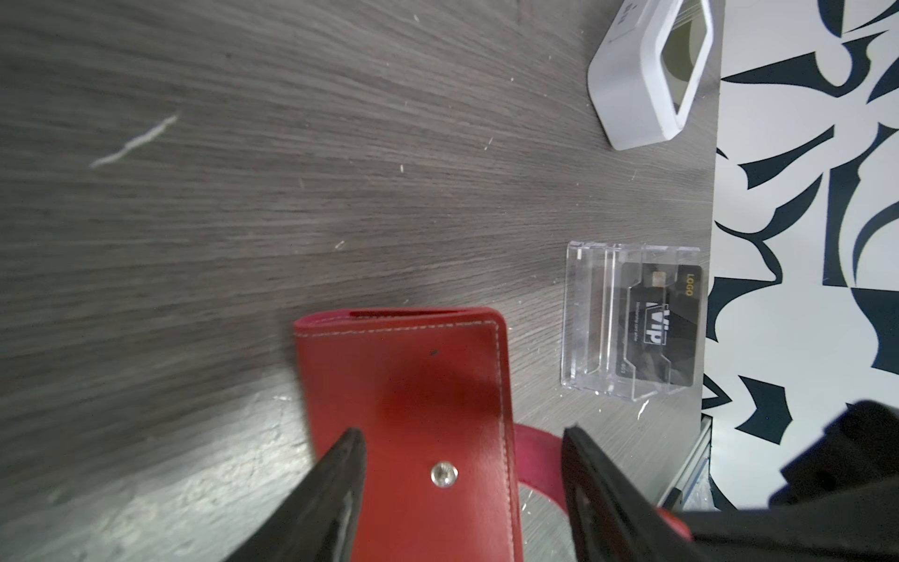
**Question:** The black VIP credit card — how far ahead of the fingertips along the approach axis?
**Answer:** 13.1 centimeters

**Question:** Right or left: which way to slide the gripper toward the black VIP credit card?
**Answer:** right

